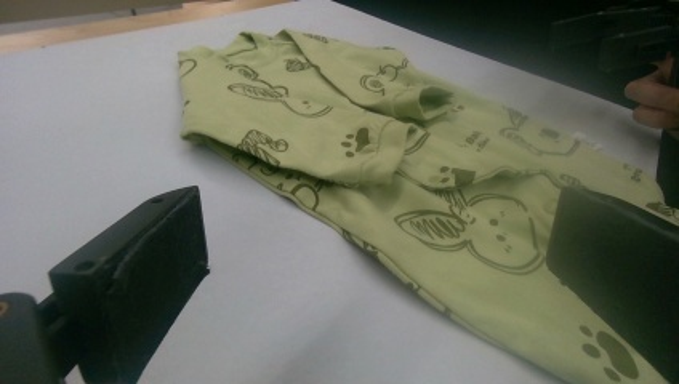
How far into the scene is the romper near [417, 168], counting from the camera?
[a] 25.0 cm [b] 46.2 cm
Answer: a
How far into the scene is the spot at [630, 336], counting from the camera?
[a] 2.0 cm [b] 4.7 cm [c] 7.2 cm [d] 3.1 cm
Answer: c
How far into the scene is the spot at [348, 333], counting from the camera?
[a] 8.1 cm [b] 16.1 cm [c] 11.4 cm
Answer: b
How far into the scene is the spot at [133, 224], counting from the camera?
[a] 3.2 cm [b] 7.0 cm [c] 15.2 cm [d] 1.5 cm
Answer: b
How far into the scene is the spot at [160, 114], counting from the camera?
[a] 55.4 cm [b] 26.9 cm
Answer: b
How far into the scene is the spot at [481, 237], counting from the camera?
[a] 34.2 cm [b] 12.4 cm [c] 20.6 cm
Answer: c
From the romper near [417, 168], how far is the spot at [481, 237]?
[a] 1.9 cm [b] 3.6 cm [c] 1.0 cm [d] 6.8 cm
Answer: d
